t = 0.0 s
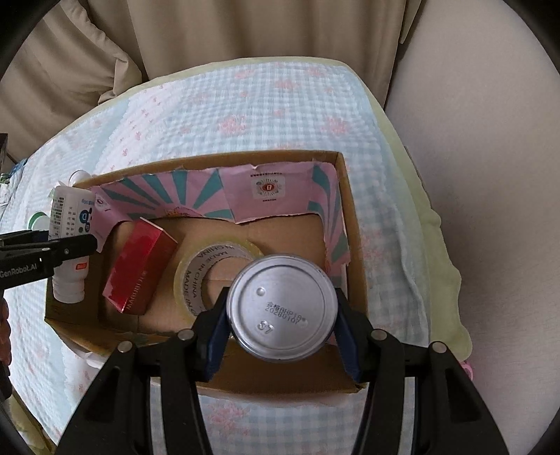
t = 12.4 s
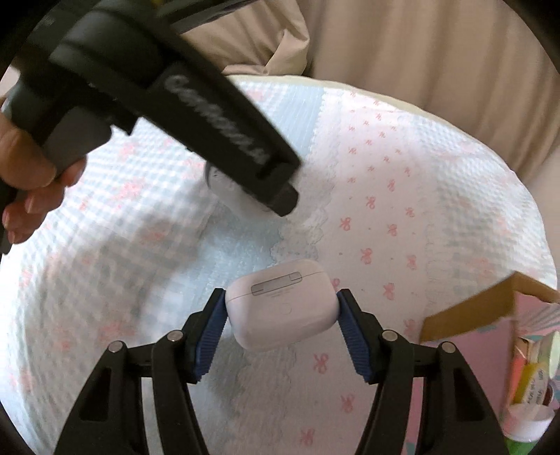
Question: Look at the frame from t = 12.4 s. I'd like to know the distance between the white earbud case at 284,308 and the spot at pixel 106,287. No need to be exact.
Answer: About 18 cm.

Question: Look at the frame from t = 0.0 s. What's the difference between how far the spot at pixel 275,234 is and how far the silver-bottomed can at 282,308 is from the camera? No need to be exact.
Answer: Approximately 13 cm.

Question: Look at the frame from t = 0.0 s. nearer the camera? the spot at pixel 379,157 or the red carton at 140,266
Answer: I'd say the red carton at 140,266.

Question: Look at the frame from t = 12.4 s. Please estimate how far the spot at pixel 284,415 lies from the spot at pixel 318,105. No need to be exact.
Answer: roughly 40 cm

